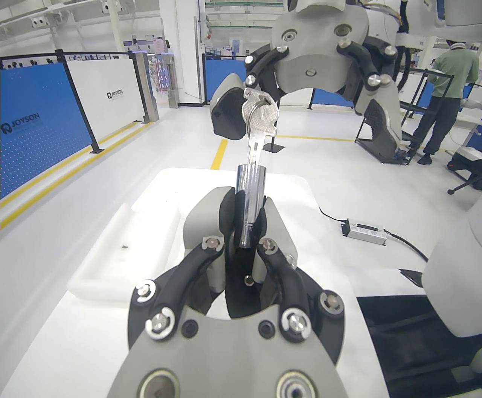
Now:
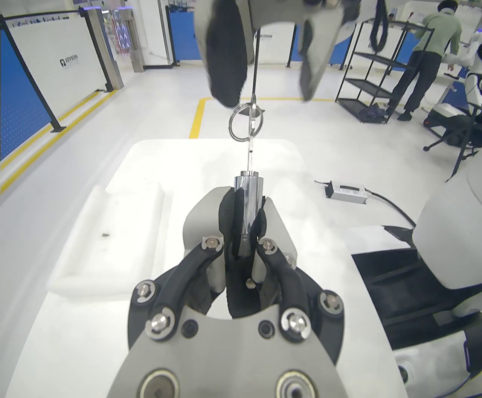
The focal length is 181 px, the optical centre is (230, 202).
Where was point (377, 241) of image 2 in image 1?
[392, 285]
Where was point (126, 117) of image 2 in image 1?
[157, 146]
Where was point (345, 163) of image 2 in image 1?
[364, 201]
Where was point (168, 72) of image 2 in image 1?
[199, 110]
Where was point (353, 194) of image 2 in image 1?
[371, 234]
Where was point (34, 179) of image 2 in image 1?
[68, 192]
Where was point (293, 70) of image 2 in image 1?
[314, 112]
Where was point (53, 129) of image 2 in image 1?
[92, 151]
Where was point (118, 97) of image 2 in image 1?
[153, 128]
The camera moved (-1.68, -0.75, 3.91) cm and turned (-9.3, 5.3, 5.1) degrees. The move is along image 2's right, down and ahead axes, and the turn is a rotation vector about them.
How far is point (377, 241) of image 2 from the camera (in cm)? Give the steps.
In image 1: (392, 285)
Lens distortion: too large to triangulate
Depth ~ 70.2 cm
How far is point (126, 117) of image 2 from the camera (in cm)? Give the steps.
In image 1: (157, 146)
Lens distortion: small
Corrected for the turn = (157, 146) rotated by (9.3, -5.3, -5.1) degrees = (124, 117)
Parallax in x = 124 - 126 = -2 px, too small to triangulate
Depth ~ 231.6 cm
